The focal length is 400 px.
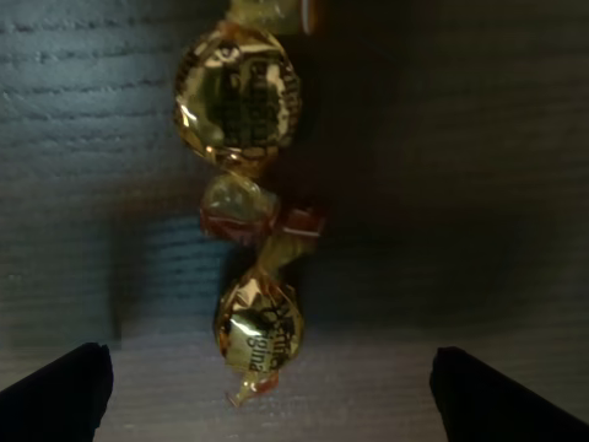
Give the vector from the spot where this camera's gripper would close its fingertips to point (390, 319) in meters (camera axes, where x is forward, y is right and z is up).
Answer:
(0.009, 0.030, 0.005)

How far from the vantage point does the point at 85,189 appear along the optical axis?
0.084 meters

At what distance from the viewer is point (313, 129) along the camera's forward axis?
84 mm

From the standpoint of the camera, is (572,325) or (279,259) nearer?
(279,259)

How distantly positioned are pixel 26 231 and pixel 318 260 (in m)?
0.067

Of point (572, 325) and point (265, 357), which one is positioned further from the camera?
point (572, 325)

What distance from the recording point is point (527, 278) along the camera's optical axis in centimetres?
10.7

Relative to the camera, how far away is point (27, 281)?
0.092 m

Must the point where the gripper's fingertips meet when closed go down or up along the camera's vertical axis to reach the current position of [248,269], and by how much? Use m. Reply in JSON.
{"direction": "up", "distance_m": 0.021}

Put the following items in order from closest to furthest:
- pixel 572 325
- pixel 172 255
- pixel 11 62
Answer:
1. pixel 11 62
2. pixel 172 255
3. pixel 572 325

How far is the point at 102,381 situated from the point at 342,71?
0.086m

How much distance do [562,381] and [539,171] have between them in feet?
0.238

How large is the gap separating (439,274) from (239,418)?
0.071 metres

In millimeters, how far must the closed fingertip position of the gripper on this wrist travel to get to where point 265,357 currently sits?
7

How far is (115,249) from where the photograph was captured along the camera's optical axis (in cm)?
9.1

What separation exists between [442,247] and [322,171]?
3.7 cm

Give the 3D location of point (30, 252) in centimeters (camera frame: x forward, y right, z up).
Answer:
(8.9, -6.0, -0.7)

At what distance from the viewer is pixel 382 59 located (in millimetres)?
80

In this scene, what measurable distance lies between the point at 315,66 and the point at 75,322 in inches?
3.28

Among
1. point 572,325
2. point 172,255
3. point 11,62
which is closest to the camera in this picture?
point 11,62

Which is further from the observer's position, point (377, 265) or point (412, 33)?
point (377, 265)

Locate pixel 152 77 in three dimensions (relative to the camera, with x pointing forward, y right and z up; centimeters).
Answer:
(7.7, -2.7, 2.8)

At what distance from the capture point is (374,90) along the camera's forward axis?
82 mm

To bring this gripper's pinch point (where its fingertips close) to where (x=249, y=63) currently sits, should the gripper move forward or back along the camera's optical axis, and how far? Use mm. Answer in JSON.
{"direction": "back", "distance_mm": 34}

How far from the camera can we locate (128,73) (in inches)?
2.98

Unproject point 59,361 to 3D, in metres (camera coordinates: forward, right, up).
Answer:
(0.077, -0.047, -0.028)

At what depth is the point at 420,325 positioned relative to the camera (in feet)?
0.360
